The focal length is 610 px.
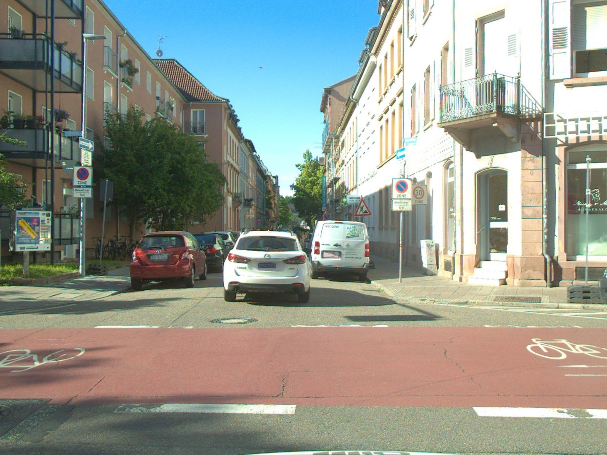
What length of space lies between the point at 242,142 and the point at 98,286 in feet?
197

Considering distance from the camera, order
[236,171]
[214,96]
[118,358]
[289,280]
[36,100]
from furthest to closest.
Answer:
[236,171] → [214,96] → [36,100] → [289,280] → [118,358]

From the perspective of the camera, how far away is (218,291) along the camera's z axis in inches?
597

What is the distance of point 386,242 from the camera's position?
32.6 meters

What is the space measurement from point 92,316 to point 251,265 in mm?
3027

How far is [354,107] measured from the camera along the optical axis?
1939 inches

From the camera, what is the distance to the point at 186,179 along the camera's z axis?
29884 mm

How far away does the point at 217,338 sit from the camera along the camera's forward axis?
8353 millimetres

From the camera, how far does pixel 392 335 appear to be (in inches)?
325

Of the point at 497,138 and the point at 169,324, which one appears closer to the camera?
the point at 169,324

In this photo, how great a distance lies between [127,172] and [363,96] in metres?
20.7

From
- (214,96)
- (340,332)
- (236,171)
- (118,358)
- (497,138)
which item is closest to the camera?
(118,358)

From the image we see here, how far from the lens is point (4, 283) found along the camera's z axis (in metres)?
16.1

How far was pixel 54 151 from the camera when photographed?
2106 centimetres

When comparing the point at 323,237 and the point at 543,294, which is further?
the point at 323,237

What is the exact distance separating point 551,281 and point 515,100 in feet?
15.0

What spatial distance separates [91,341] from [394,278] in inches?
484

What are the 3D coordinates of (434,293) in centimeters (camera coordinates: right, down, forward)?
(329, 158, 1521)

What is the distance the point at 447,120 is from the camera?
54.3 ft

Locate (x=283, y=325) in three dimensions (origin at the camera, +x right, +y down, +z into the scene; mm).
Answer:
(-311, 1443, 9534)

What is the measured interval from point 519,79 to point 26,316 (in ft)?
41.7

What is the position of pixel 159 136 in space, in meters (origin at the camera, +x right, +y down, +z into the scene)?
(-7.41, -4.46, 31.93)

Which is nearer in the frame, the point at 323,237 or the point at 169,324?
the point at 169,324
